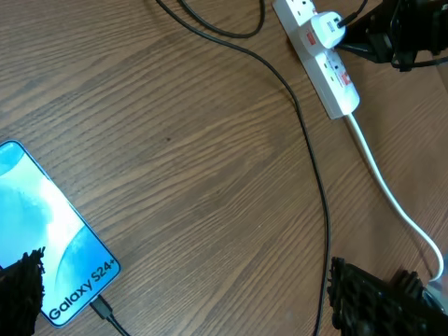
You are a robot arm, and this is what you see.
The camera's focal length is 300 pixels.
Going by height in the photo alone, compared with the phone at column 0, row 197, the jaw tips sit lower.
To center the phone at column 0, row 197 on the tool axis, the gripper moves 159 mm left and 61 mm down.
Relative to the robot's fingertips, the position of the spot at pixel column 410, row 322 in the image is lower.
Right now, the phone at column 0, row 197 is 224 mm from the gripper tips.
